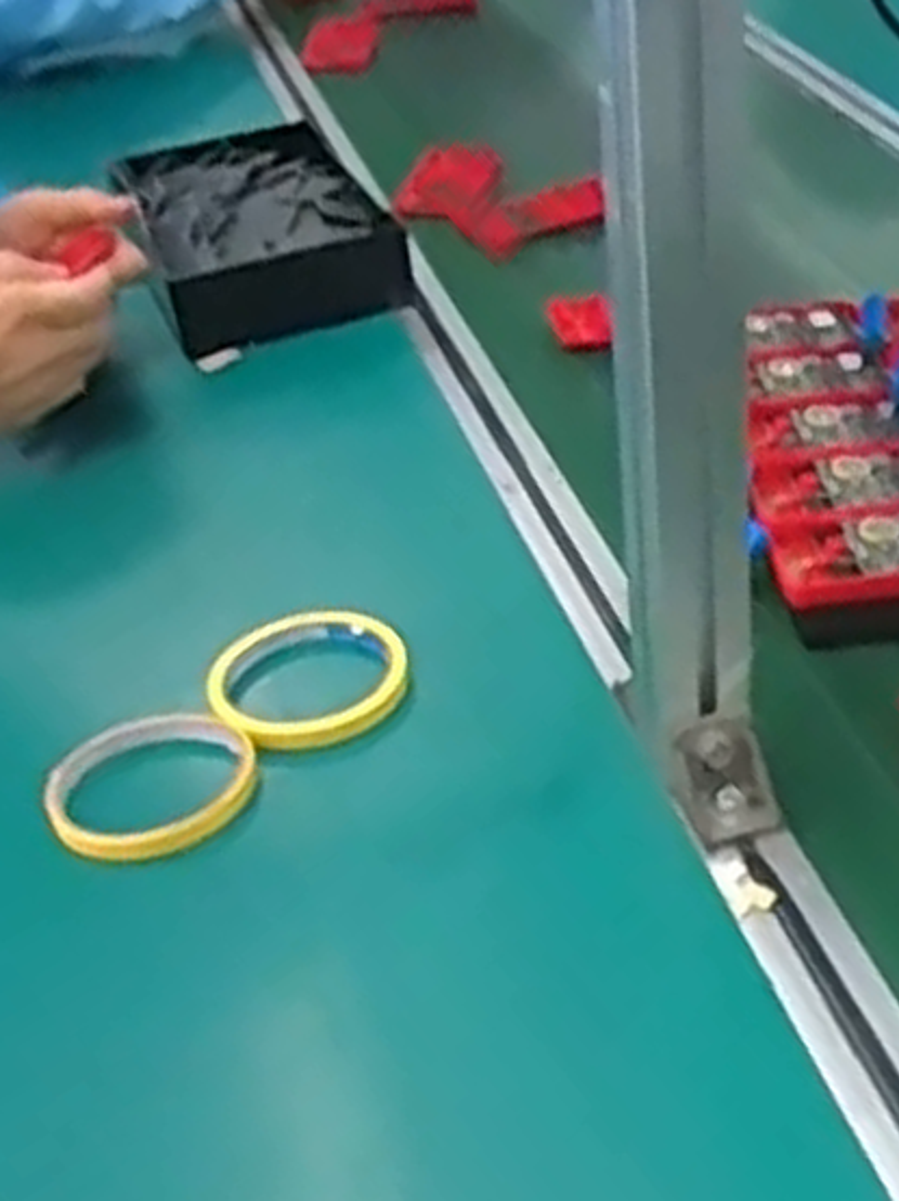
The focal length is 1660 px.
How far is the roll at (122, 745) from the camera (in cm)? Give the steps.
Edges: (47, 824), (258, 752)
Physical size ≈ 9.9 cm
Apparent size = √((258 - 47)² + (824 - 752)²) = 223 px
Distance from the camera = focal length × physical size / apparent size = 1660 × 9.9 / 223 = 73.7 cm
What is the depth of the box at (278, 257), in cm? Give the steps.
Edges: (162, 291), (402, 226)
Physical size ≈ 17.9 cm
Apparent size = √((402 - 162)² + (291 - 226)²) = 249 px
Distance from the camera = focal length × physical size / apparent size = 1660 × 17.9 / 249 = 119.3 cm
